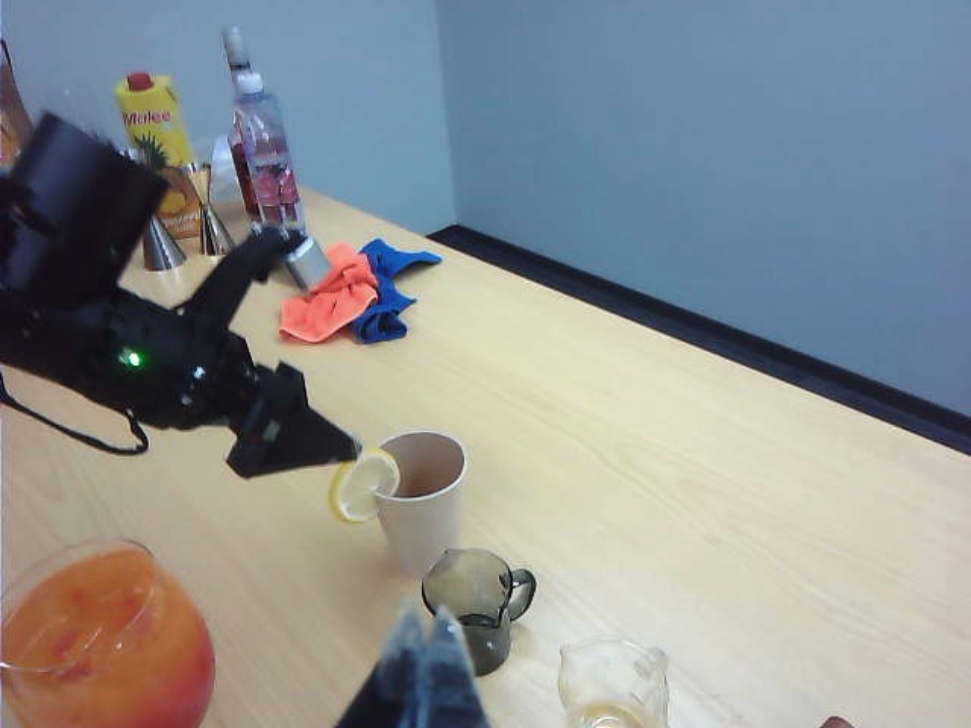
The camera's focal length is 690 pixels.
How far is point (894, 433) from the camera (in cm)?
63.1
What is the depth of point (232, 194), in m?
1.195
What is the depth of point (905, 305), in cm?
165.0
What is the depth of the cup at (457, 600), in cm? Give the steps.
Actual size ≈ 6.3 cm
Opposite edges: (422, 584), (510, 626)
Apparent size = √((510 - 422)² + (626 - 584)²) = 98 px
Distance from the camera = focal length × actual size / apparent size = 690 × 6.3 / 98 = 44.4 cm
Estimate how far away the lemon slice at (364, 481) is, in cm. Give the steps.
Actual size ≈ 5.3 cm
Opposite edges: (336, 516), (387, 454)
Apparent size = √((387 - 336)² + (516 - 454)²) = 80 px
Distance from the camera = focal length × actual size / apparent size = 690 × 5.3 / 80 = 45.7 cm
